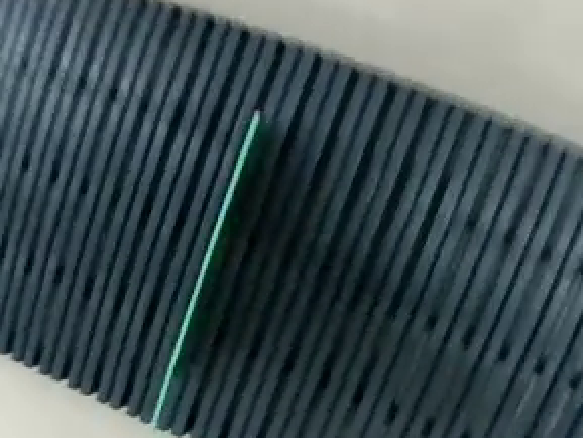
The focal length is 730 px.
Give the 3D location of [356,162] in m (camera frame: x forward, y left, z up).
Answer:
(0.287, -0.025, 0.022)

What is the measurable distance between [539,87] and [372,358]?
5.20 inches

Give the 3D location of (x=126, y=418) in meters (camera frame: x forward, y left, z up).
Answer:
(0.323, 0.076, -0.092)

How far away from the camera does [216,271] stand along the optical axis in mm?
300

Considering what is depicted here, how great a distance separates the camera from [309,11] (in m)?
0.307

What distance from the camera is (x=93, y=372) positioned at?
31.2 centimetres

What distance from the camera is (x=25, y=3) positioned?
0.310 m

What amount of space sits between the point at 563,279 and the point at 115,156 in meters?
0.190

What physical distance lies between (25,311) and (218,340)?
0.092 metres

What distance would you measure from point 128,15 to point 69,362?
15.6 cm

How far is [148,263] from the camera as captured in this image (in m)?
0.308

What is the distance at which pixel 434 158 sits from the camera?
11.06 inches

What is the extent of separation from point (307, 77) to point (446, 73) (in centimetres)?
5.9

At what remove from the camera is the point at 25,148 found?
1.022ft

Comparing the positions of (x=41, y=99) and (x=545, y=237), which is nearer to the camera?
(x=545, y=237)

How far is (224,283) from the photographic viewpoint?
0.302 m

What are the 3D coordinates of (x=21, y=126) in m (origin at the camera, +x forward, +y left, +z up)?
(0.314, 0.121, 0.044)

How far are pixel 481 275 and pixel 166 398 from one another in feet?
0.471

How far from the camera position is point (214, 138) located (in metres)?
0.298
